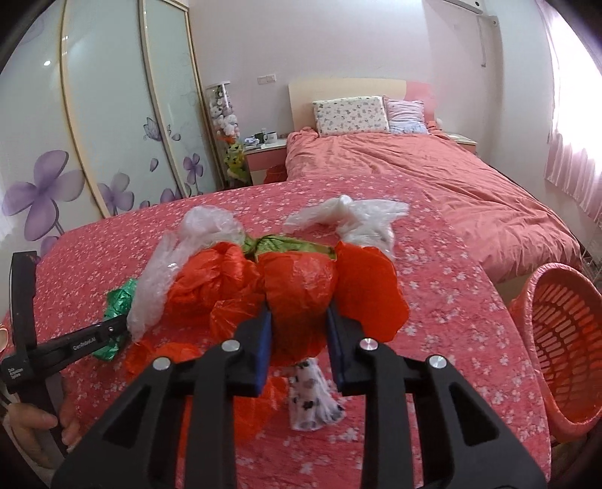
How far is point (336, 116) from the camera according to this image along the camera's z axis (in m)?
1.82

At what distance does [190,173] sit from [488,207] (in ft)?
6.84

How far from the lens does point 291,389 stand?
0.502ft

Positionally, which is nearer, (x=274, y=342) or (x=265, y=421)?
(x=274, y=342)

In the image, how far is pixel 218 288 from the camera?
19.7cm

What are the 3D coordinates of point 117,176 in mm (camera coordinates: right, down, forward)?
(-1012, -388, 943)

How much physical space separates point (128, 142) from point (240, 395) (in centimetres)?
154.1

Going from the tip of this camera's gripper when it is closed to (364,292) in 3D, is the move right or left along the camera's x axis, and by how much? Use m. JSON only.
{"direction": "right", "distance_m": 0.030}

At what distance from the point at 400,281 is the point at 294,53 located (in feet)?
7.82

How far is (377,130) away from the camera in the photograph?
71.66 inches

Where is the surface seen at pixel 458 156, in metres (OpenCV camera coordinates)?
(1.152, -0.653, 1.301)

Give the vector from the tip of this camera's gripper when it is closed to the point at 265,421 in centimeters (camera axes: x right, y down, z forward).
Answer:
(-2.6, 9.1, 0.3)

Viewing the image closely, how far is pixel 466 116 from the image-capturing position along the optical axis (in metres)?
1.88

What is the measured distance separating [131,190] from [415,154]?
6.012 ft

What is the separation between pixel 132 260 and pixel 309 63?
7.582 ft

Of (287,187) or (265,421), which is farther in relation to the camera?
(287,187)

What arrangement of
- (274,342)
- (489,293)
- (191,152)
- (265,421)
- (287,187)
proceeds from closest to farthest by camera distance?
(274,342) → (265,421) → (489,293) → (287,187) → (191,152)

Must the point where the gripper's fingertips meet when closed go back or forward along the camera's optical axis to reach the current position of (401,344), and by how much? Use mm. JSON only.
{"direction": "forward", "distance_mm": 43}

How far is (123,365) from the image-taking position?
16.9 centimetres

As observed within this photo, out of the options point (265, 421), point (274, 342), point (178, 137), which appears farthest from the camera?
point (178, 137)

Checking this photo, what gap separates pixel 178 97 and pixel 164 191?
86.4 centimetres

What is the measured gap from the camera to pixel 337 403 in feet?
0.45

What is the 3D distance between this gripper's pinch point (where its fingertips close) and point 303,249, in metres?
0.13

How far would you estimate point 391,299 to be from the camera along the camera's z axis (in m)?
0.11

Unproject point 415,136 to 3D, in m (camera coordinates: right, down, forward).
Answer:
(1.029, -0.975, 1.696)

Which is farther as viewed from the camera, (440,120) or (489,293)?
(440,120)

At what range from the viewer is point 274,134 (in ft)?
6.70
